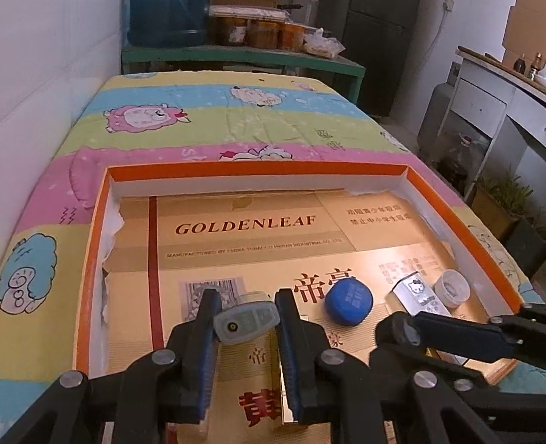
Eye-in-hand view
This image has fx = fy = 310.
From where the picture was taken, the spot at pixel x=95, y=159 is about 0.277 m away.
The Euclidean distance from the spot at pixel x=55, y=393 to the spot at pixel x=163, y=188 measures 0.204 m.
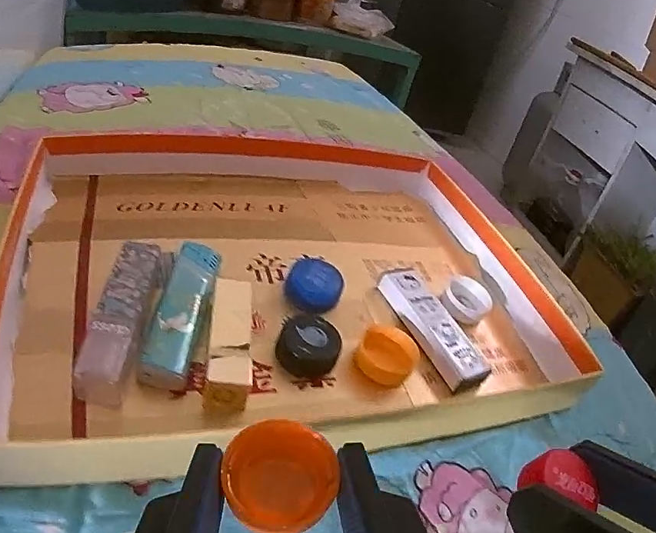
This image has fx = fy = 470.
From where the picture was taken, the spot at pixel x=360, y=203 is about 0.351 m away.
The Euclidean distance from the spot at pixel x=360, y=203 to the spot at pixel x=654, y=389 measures 1.207 m.
